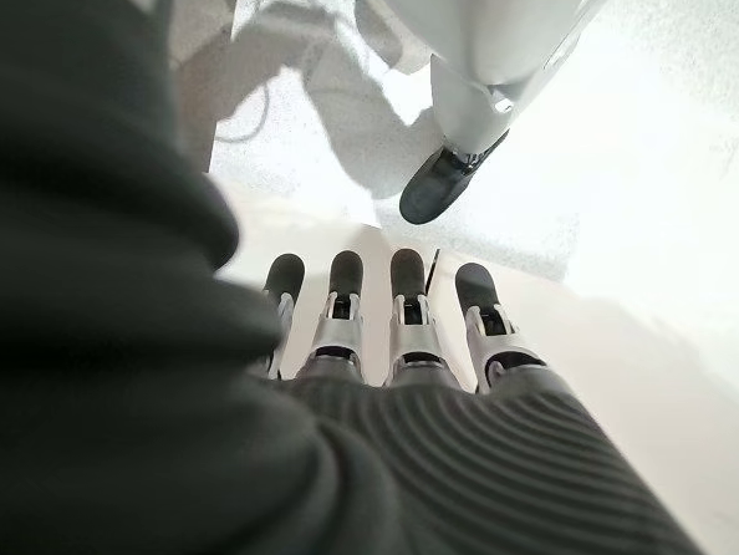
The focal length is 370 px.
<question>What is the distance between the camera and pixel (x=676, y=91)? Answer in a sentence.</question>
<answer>The distance from the camera to pixel (x=676, y=91) is 46.1cm.</answer>
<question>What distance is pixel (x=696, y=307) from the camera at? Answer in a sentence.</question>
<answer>The distance from the camera to pixel (x=696, y=307) is 50.3cm.</answer>
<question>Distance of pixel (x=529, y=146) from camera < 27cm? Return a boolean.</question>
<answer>false</answer>
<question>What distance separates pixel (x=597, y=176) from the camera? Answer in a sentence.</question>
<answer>Pixel (x=597, y=176) appears at a camera distance of 50.0cm.</answer>
